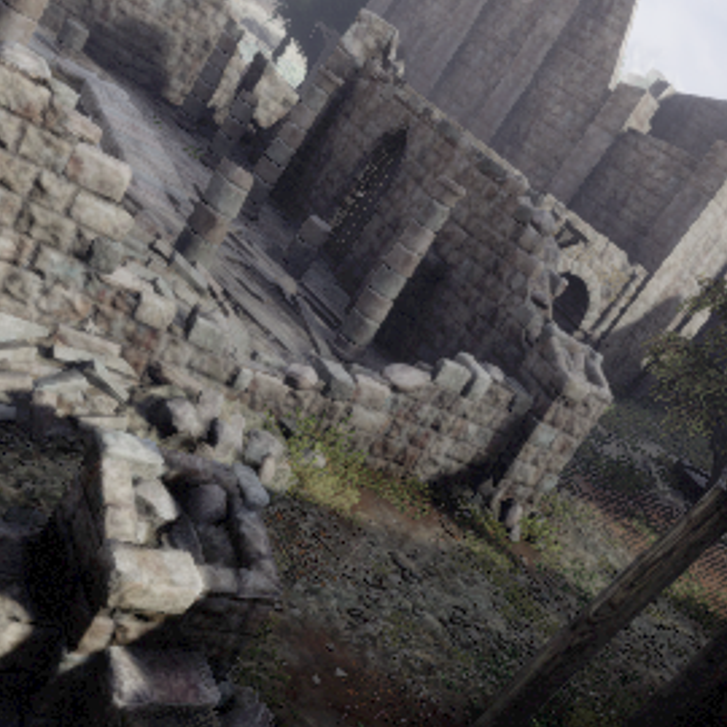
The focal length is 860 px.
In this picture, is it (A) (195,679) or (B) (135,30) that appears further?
(B) (135,30)

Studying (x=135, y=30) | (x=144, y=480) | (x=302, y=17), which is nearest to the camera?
(x=144, y=480)

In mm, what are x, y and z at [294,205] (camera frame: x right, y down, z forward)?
(-1711, -4410, 26866)

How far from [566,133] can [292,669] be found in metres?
29.8

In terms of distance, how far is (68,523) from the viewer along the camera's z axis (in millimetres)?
6926

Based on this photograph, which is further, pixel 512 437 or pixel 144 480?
pixel 512 437

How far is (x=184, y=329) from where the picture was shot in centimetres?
1292

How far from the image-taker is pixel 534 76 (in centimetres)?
3622

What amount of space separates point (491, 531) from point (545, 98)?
25193 mm

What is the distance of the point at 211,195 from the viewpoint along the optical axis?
1509 cm

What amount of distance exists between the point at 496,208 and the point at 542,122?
18242 mm

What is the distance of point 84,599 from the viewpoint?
6363mm

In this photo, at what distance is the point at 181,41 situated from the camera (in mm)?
30391

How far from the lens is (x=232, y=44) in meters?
27.9

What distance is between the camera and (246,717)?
785cm

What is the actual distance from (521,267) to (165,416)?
28.2 feet

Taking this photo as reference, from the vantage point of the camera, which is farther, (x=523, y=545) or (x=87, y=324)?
(x=523, y=545)

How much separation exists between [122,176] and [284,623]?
5716 millimetres

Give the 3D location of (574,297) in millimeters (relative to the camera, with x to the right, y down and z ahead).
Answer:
(7893, -2407, 31523)

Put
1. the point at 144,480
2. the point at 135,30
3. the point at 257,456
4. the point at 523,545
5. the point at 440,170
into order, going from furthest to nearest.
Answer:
the point at 135,30 > the point at 440,170 > the point at 523,545 > the point at 257,456 > the point at 144,480

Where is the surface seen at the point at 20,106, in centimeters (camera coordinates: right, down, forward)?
(-360, -272, 1100)

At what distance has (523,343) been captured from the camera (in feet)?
56.5

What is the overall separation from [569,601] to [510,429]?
3408mm
